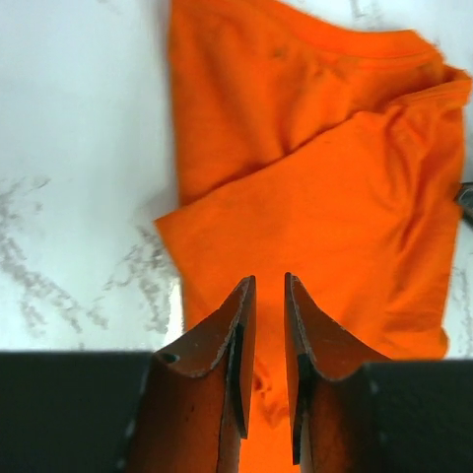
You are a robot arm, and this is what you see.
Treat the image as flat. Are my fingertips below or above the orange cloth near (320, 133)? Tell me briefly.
The fingertips appear below the orange cloth near (320, 133) in the image.
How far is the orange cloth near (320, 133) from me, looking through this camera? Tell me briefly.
That's 23.1 centimeters.
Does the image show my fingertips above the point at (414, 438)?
Yes.
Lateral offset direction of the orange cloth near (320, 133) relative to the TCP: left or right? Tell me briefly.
From what I can see, right.
